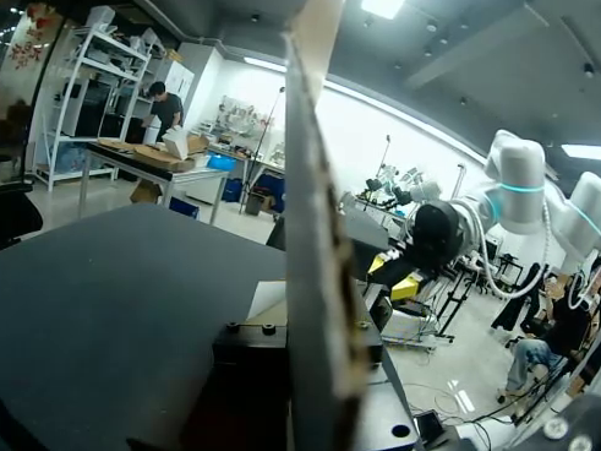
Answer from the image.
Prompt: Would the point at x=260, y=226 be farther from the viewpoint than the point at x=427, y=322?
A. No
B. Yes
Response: B. Yes

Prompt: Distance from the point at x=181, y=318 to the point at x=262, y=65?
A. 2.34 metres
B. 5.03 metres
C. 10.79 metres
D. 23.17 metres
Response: B. 5.03 metres

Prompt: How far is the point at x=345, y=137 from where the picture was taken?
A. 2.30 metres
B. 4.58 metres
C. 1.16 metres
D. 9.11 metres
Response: B. 4.58 metres

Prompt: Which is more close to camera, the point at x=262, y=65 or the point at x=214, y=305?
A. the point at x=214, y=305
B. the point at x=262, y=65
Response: A. the point at x=214, y=305

